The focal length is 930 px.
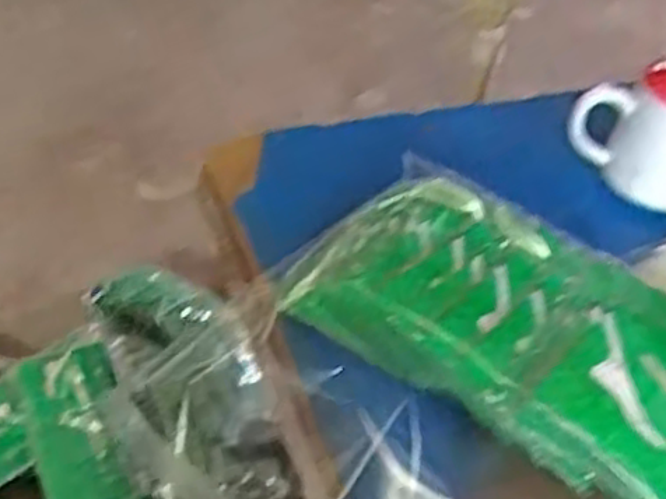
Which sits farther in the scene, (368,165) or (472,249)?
(368,165)

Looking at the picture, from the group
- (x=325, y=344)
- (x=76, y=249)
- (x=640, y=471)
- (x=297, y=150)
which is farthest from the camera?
(x=76, y=249)

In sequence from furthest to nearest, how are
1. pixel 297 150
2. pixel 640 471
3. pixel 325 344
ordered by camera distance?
1. pixel 297 150
2. pixel 325 344
3. pixel 640 471

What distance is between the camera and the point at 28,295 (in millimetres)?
1675

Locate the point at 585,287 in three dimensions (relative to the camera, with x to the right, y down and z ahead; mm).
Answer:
(159, 24, 583)

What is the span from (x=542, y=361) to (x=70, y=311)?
4.077 feet

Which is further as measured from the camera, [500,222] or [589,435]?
[500,222]

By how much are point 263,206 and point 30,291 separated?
43.21 inches

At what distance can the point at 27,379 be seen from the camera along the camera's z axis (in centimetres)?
134.1

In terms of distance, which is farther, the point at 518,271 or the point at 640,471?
the point at 518,271

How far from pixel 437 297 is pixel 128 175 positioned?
1389 mm

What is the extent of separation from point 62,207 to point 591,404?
5.059 feet

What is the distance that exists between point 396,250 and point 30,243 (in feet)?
4.64

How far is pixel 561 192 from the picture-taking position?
0.77 metres

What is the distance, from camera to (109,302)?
5.197 ft

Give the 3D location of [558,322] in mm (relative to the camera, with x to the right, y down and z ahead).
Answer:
(139, 45, 569)

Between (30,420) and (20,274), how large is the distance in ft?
1.47

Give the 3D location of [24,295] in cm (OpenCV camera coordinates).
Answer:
(-55.9, 8.4, 167.5)

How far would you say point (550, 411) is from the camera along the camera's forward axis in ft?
1.71

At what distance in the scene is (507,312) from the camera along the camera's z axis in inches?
22.55

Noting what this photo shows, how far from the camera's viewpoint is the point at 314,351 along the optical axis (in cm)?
56.6

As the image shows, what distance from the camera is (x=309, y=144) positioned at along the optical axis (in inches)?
29.39

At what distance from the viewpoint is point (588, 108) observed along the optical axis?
0.69 metres
